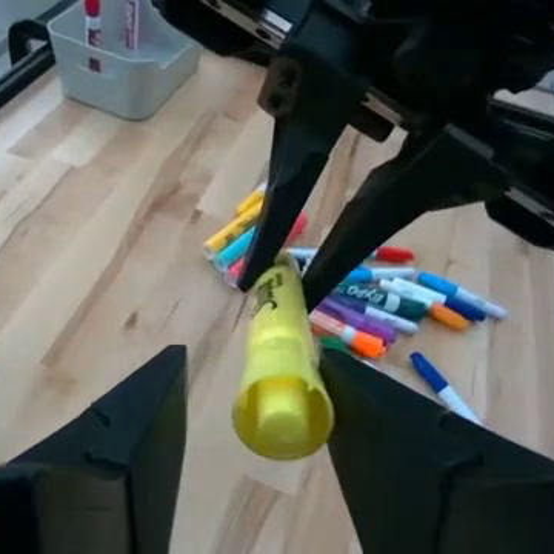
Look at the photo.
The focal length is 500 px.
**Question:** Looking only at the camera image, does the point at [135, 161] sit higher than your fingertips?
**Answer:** yes

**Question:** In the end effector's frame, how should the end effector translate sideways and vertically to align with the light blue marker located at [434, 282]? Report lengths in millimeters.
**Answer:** right by 210 millimeters; down by 110 millimeters

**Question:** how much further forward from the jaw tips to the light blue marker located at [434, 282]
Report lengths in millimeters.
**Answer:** 359 millimeters

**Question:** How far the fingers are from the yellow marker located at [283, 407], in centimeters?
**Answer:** 2.3 centimeters

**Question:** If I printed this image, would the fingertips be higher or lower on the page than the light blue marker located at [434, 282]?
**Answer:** lower

